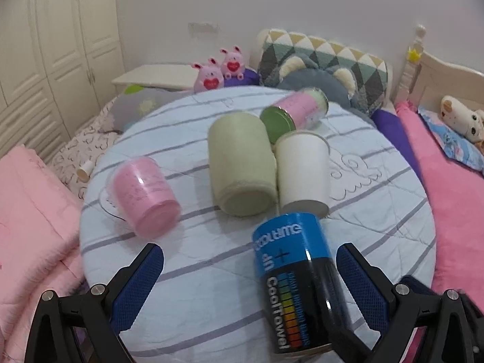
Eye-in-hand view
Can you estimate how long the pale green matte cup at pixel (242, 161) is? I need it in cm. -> Around 11.9 centimeters, longest side.
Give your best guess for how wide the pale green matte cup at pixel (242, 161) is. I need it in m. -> I'd say 0.071 meters.
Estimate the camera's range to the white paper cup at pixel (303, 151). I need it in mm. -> 219 millimeters.
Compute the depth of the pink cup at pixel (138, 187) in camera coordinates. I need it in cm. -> Somewhere near 18.0 centimeters.
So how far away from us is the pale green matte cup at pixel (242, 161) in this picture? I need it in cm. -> 20.3 centimeters.
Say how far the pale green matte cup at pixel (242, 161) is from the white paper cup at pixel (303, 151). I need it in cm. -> They're about 6.8 centimeters apart.
